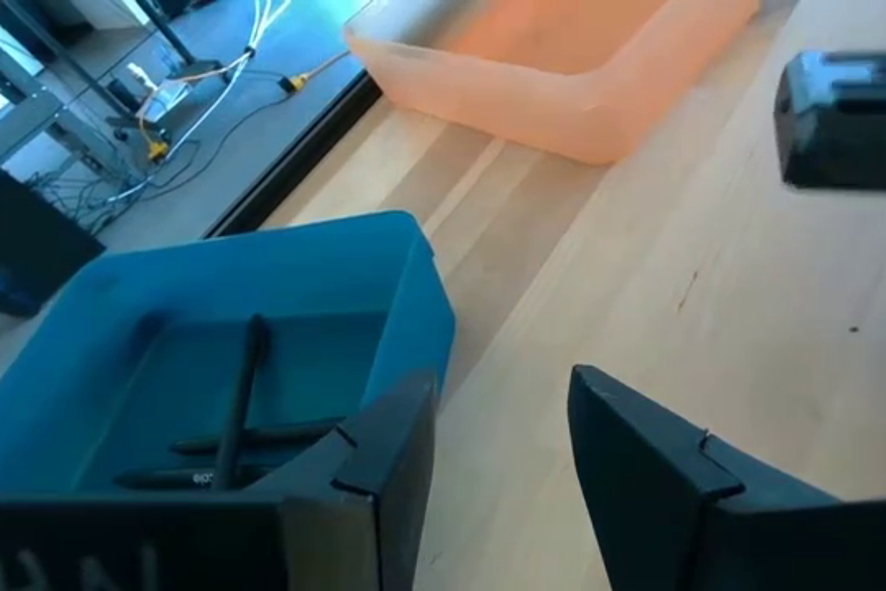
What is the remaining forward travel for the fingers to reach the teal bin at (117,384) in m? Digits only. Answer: 0.210
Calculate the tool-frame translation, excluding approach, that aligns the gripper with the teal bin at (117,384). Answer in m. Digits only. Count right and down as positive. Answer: [-0.234, 0.115]
